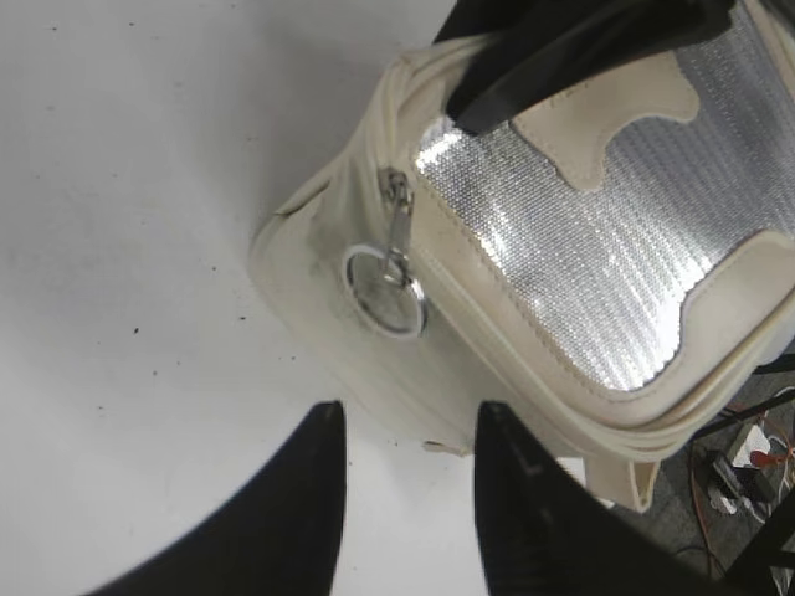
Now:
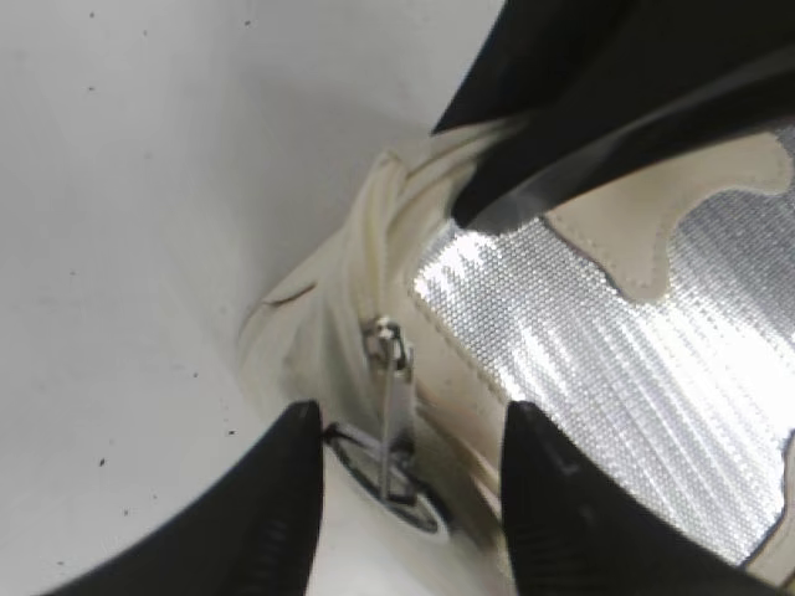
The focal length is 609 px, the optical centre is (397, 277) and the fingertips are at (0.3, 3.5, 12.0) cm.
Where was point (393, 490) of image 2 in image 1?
[389, 277]
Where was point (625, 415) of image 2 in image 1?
[567, 271]
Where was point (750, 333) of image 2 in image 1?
[662, 220]
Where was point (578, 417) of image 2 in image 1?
[533, 268]
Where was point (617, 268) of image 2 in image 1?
[565, 165]
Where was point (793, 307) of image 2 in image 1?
[694, 204]
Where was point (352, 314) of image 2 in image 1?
[372, 164]
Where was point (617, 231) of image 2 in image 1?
[566, 137]
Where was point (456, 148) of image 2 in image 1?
[449, 53]
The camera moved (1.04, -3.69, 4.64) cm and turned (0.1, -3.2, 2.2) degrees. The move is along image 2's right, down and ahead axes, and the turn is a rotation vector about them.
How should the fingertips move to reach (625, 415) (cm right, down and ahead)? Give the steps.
Same point in image 1: (567, 271)
Lens distortion: small
With the camera's turn undone = (567, 271) rotated by (-0.1, 3.2, -2.2) degrees = (604, 265)
Parallax in y = 265 − 415 = -150 px
Pixels from centre = 265 − 277 = -12 px
Depth = (focal length × move down − pixels from centre × move ahead) / parallax = (609 × (-3.69) − (-12) × 4.64) / (-150) = (-2247.21 − (-55.68)) / (-150) = -2191.53 / (-150) = 14.6 cm
Right of the camera = (x − centre x) × depth / focal length = (625 − 397) × 14.6 / 609 = 5.5 cm
Down from the camera = (y − centre y) × depth / focal length = (415 − 277) × 14.6 / 609 = 3.3 cm
From the fingertips = (right, down, depth) − fingertips = (5.5, 3.3, 14.6) − (0.3, 3.5, 12.0) = (5.2, -0.2, 2.6) cm
Between the fingers? no
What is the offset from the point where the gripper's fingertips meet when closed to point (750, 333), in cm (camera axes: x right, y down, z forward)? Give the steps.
Same point in image 1: (662, 220)
Lens distortion: small
With the camera's turn undone = (662, 220) rotated by (-0.1, 3.2, -2.2) degrees = (701, 209)
Parallax in y = 209 − 333 = -124 px
Pixels from centre = 209 − 277 = -68 px
Depth = (focal length × move down − pixels from centre × move ahead) / parallax = (609 × (-3.69) − (-68) × 4.64) / (-124) = (-2247.21 − (-315.52)) / (-124) = -1931.69 / (-124) = 15.6 cm
Right of the camera = (x − centre x) × depth / focal length = (750 − 397) × 15.6 / 609 = 9.0 cm
Down from the camera = (y − centre y) × depth / focal length = (333 − 277) × 15.6 / 609 = 1.4 cm
From the fingertips = (right, down, depth) − fingertips = (9.0, 1.4, 15.6) − (0.3, 3.5, 12.0) = (8.7, -2.1, 3.6) cm
Between the fingers? no
